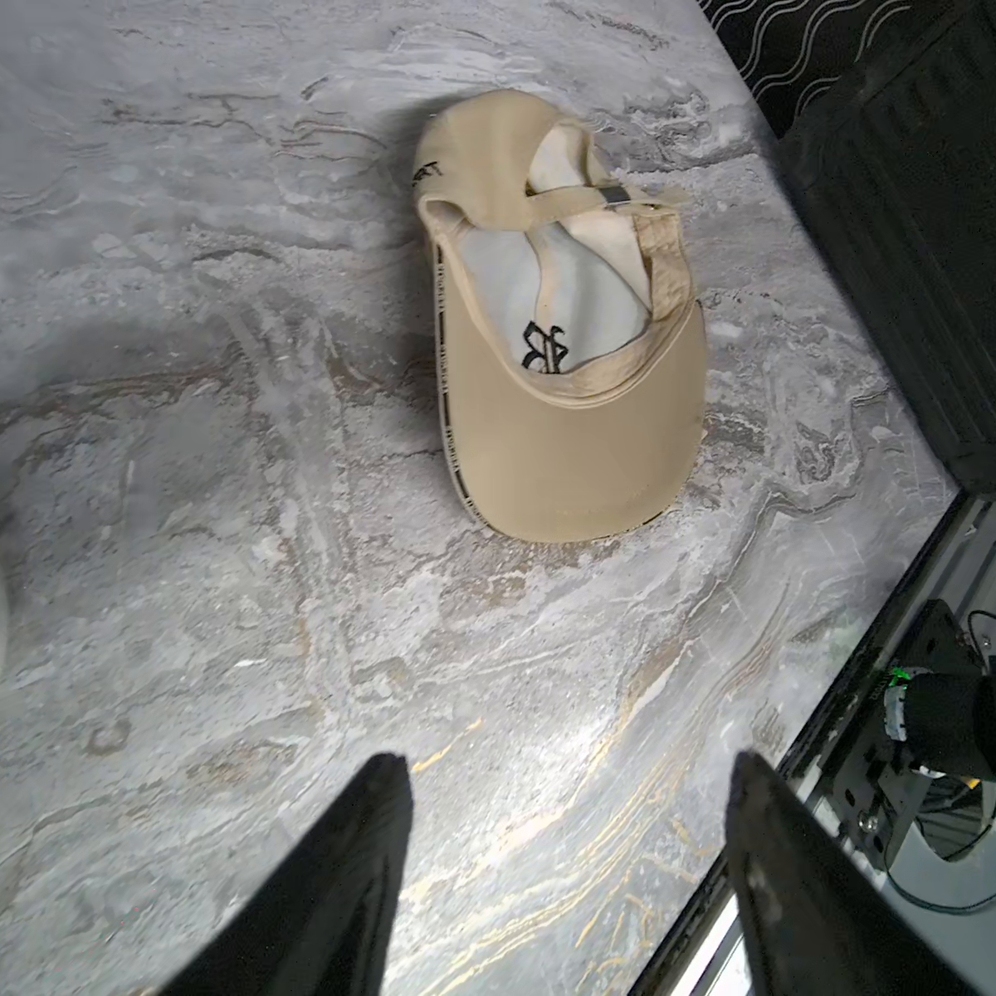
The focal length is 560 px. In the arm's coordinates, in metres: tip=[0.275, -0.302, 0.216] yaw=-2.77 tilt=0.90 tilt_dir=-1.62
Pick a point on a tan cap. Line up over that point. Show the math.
Tan cap: pixel (573, 451)
Going straight down, the gripper lands at: (378, 713)
Offset right in the image ≈ 0.095 m
Offset up in the image ≈ 0.133 m
Image right, in the arm's axes = (cos(yaw), sin(yaw)) = (cos(-2.77), sin(-2.77)) = (-0.932, -0.363)
Image up, in the arm's axes = (-sin(yaw), cos(yaw)) = (0.363, -0.932)
Move = offset right * image right + offset up * image up = 0.095 * (-0.932, -0.363) + 0.133 * (0.363, -0.932) = (-0.040, -0.158) m
Goal = tip + move = (0.275, -0.302) + (-0.040, -0.158) = (0.235, -0.460) m
Distance to move = sqrt((-0.040)^2 + (-0.158)^2) = 0.163 m
Lined up before the move (within 0.02 m)? 0.163 >= 0.02, so no
